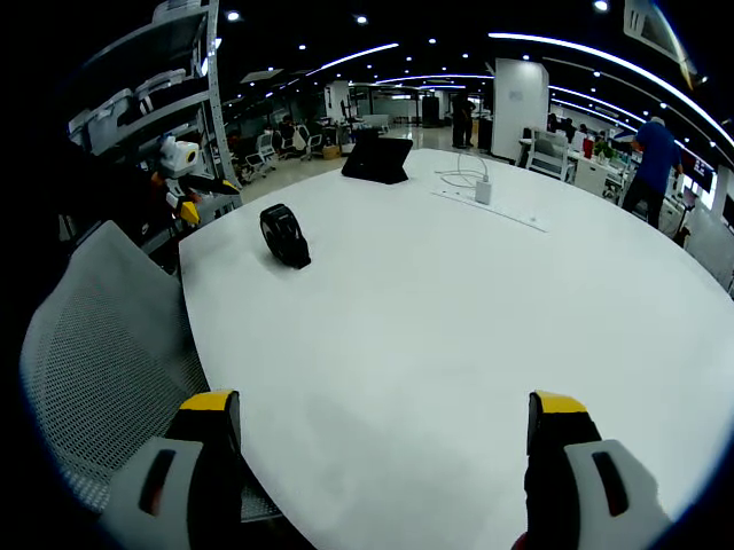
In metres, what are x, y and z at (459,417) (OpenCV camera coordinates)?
(0.072, 0.118, 0.180)

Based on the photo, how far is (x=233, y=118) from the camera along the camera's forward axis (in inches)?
169.57

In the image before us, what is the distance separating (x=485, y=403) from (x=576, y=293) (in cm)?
23.7

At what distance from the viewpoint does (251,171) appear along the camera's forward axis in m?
3.96

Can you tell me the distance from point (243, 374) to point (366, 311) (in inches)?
6.35

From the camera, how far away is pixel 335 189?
2.124 feet

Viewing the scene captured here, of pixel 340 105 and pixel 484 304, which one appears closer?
pixel 484 304

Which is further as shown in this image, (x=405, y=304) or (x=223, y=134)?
(x=223, y=134)

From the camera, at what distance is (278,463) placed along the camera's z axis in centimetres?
15.2

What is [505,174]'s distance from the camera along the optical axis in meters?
0.74

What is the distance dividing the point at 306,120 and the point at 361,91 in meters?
1.73

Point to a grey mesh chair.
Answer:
[92, 344]

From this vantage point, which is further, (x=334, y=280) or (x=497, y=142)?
(x=497, y=142)

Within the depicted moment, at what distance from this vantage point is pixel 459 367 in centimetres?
21.8

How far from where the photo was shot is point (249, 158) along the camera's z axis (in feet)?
12.34

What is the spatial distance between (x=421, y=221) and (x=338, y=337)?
0.956 feet

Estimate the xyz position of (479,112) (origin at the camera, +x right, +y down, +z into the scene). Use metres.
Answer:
(2.512, -4.127, 4.498)

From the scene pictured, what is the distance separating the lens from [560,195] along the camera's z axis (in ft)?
1.98
